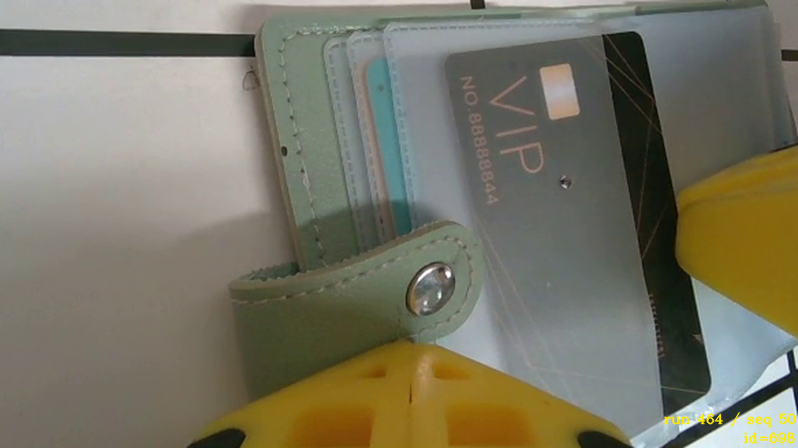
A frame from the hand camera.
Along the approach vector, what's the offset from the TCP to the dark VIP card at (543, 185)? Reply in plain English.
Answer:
2.9 cm in the pointing direction.
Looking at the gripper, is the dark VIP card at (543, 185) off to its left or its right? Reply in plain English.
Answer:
For the dark VIP card at (543, 185), it's right.
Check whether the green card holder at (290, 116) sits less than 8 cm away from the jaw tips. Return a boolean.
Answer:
true
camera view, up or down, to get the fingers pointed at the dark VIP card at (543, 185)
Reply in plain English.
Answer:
Up, in the image.
